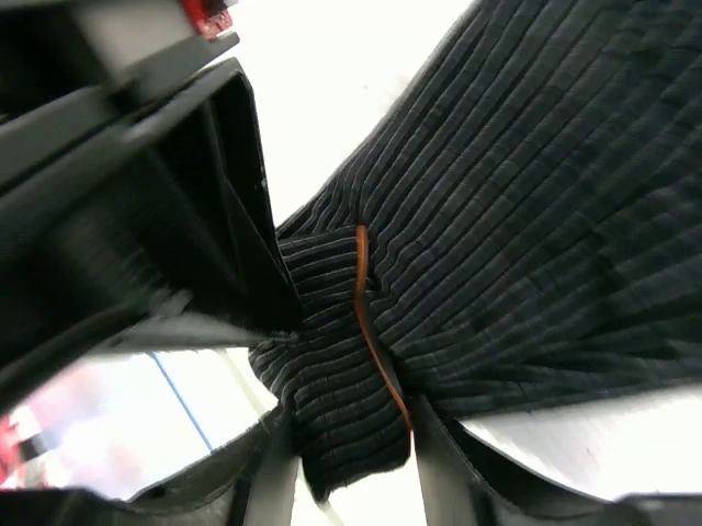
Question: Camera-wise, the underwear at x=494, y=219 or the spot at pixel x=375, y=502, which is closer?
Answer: underwear at x=494, y=219

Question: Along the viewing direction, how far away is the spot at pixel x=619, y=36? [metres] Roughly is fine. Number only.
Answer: 0.09

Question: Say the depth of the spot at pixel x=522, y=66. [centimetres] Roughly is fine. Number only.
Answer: 10

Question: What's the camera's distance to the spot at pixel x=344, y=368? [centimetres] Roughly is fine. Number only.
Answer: 13

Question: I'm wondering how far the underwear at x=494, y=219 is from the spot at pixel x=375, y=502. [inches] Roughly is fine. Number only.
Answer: 7

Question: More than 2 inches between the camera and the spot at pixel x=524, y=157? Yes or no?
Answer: Yes

